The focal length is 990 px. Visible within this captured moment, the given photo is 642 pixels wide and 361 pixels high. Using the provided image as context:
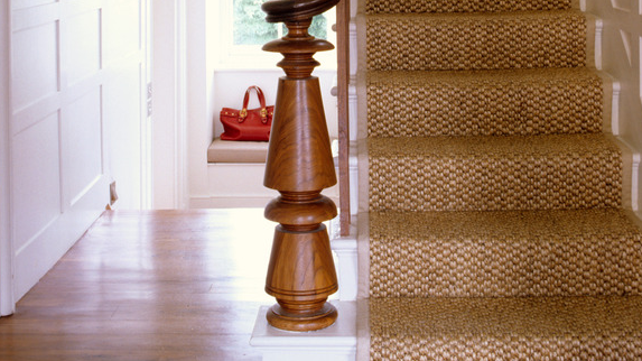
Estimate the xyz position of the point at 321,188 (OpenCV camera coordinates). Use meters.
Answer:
(0.00, 0.02, 2.35)

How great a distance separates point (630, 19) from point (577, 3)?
59cm

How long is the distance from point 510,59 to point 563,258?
87 centimetres

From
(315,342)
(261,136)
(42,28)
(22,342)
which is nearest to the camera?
(315,342)

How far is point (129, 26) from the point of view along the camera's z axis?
5157mm

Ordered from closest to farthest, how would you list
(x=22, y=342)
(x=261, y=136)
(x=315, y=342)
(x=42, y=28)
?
1. (x=315, y=342)
2. (x=22, y=342)
3. (x=42, y=28)
4. (x=261, y=136)

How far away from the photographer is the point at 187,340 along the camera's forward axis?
268cm

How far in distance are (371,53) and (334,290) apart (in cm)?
101

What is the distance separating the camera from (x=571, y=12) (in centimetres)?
318

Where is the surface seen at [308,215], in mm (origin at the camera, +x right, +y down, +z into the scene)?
(-29, 82, 2300)

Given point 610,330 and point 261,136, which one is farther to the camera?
point 261,136

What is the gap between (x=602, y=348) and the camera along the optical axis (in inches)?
88.7

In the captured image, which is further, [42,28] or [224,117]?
[224,117]

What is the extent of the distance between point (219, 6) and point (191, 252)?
13.7 feet

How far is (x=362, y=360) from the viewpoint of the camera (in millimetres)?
2258

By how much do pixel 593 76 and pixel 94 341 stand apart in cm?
159

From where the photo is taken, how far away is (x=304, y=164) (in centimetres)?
232

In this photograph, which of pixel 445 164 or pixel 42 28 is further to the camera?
pixel 42 28

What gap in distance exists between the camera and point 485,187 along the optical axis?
8.75 feet

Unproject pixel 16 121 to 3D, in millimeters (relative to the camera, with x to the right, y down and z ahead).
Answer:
(-950, -184, 3070)

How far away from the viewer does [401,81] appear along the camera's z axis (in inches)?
113

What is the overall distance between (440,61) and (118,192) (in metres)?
2.24

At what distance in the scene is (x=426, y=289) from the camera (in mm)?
2484
